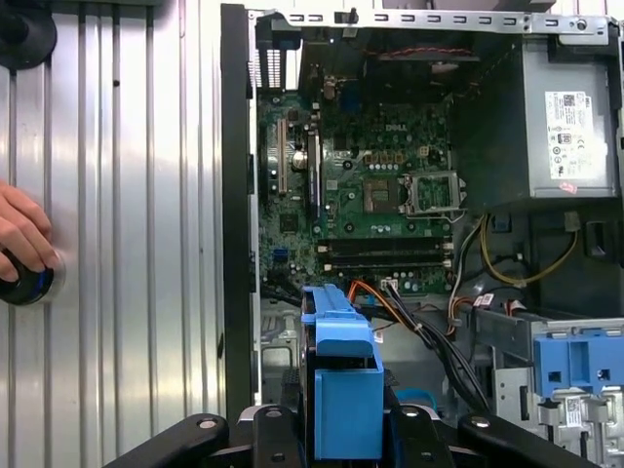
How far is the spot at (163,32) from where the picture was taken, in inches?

Estimated at 18.8 inches.

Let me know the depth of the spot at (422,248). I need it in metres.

It's 0.457 metres away.

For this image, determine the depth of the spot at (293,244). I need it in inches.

Approximately 17.9 inches.

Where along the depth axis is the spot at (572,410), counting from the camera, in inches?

I'd estimate 12.5 inches.

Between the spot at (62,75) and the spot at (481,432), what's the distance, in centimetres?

The distance is about 56.1 centimetres.

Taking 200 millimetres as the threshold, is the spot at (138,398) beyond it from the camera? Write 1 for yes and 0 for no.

1

